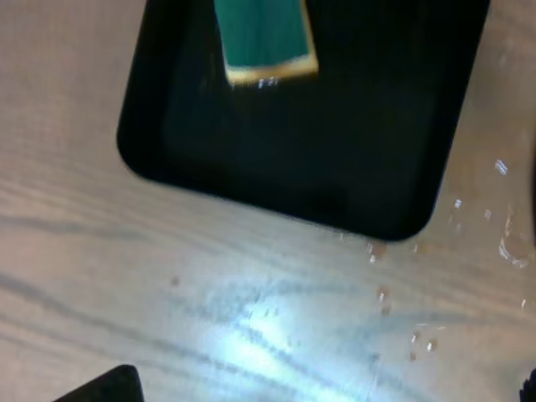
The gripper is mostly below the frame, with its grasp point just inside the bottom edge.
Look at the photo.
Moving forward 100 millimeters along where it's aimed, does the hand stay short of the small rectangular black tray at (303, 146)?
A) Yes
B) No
A)
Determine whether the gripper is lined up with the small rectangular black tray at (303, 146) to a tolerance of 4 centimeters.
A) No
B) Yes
B)
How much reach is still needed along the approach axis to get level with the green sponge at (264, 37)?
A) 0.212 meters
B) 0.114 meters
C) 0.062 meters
A)
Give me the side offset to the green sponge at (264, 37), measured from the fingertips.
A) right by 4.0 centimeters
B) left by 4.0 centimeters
B)
